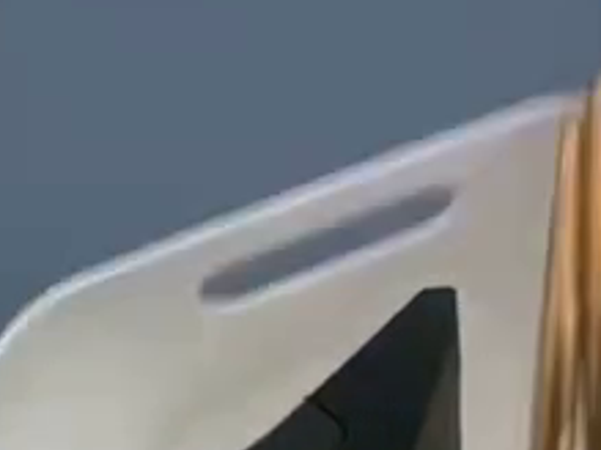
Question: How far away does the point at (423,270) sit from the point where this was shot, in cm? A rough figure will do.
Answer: 24 centimeters

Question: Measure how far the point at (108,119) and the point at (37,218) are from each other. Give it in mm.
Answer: 37 millimeters

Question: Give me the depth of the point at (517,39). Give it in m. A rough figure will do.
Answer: 0.28 meters

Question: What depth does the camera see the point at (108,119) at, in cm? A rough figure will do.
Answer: 30 centimeters

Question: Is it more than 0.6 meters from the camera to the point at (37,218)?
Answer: No

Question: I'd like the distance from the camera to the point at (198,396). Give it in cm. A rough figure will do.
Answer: 24 centimeters

